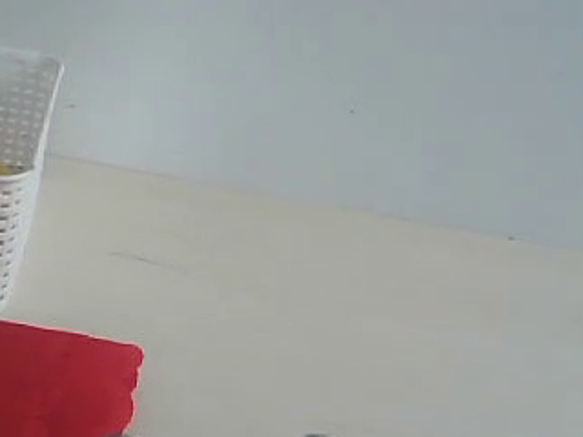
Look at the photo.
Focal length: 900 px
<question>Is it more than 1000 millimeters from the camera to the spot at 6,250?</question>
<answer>no</answer>
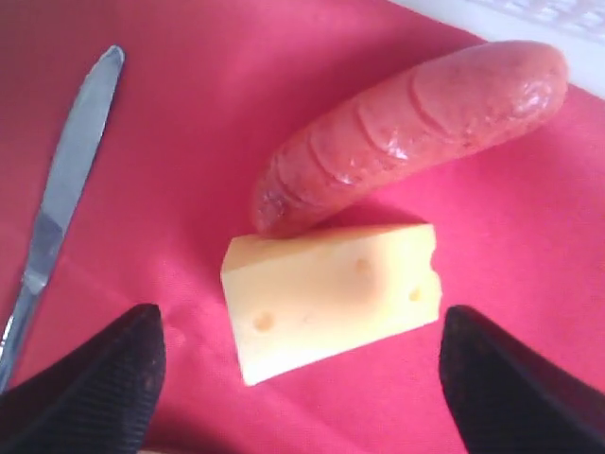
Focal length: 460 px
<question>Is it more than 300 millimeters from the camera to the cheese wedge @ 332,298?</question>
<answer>no</answer>
